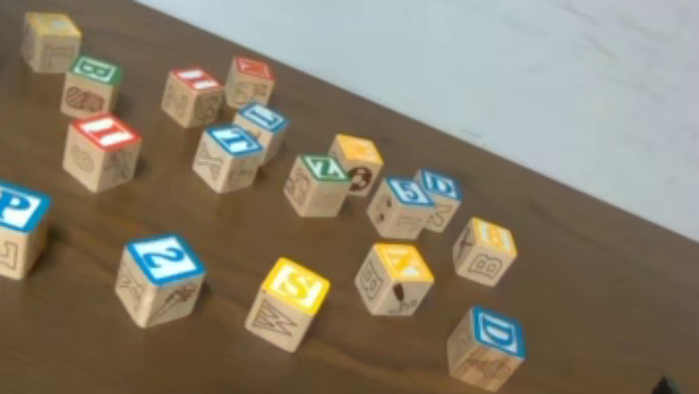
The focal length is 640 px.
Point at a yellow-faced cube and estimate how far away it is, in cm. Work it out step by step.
Location: (294, 290)
Endpoints: (266, 340), (306, 268)
Size in pixels = √((306 − 266)² + (340 − 268)²) = 82 px
Actual size ≈ 4.2 cm
Distance = focal length × actual size / size in pixels = 640 × 4.2 / 82 = 32.8 cm
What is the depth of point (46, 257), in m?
0.320
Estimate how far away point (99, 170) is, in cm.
35.8
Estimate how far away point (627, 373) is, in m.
0.422
